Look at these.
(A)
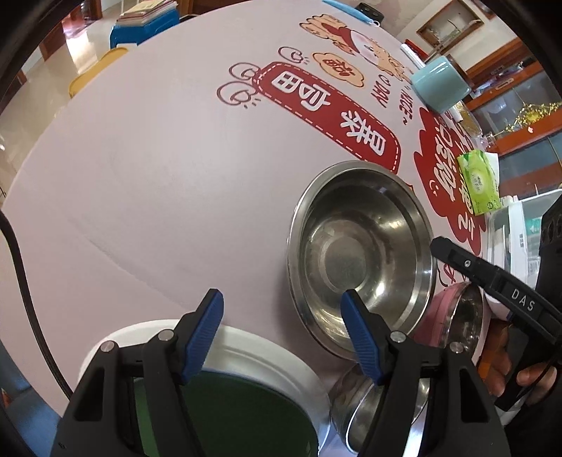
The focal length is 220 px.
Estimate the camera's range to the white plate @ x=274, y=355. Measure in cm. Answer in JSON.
{"value_cm": 13.8}

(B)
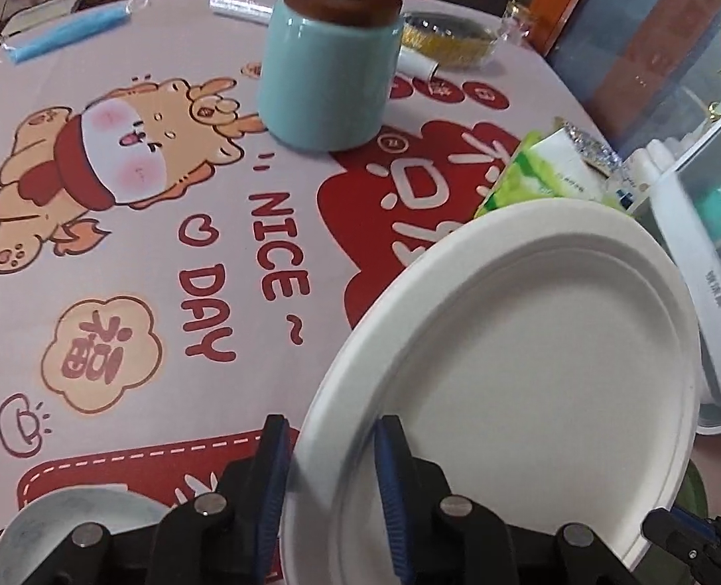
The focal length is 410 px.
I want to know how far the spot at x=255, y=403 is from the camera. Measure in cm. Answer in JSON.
{"value_cm": 23.8}

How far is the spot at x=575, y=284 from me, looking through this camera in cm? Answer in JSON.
{"value_cm": 14.4}

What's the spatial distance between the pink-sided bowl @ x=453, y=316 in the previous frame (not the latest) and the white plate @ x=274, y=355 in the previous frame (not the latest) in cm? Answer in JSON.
{"value_cm": 16.9}

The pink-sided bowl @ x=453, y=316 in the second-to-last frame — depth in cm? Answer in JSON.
{"value_cm": 14.6}

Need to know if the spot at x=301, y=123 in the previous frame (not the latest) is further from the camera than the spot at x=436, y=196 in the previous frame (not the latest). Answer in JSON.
{"value": false}

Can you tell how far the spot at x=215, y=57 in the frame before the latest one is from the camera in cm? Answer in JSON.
{"value_cm": 18.6}

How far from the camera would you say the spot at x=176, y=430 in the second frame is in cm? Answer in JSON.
{"value_cm": 21.9}

